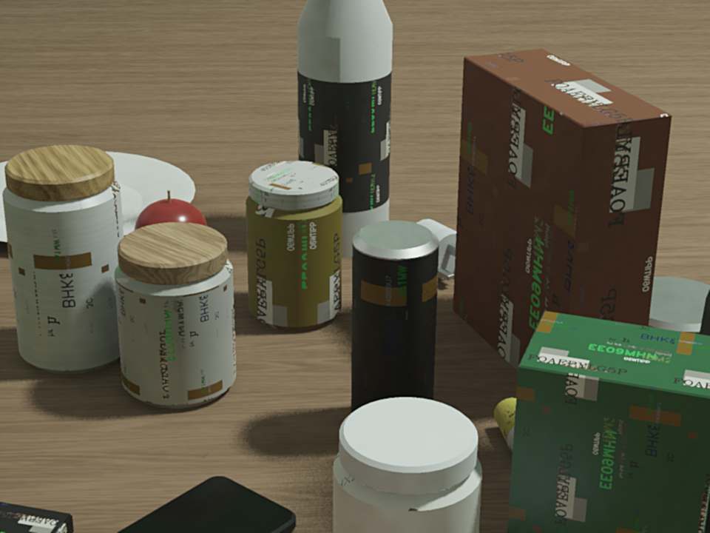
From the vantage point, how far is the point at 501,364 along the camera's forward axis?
95.1cm

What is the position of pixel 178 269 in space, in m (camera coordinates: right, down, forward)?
(-0.111, 0.002, 0.848)

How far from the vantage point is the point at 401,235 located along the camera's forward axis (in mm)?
821

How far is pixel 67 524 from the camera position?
0.76m

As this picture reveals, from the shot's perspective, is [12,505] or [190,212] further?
[190,212]

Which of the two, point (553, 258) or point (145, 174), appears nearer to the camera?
point (553, 258)

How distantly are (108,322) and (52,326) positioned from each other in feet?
0.12

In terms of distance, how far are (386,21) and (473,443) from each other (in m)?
0.53

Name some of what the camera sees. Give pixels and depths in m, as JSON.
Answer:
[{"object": "box", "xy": [554, 198], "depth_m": 0.856}]

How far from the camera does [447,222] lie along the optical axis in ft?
3.89

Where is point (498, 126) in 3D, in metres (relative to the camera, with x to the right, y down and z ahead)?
(0.097, -0.095, 0.911)

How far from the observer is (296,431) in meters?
0.87

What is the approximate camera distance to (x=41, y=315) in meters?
0.91

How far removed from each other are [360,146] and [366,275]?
0.28 m

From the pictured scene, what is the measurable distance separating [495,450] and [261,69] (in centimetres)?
85.7

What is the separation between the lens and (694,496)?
0.60 meters

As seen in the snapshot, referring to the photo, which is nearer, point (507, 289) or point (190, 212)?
point (507, 289)

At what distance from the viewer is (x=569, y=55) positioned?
167.4 centimetres
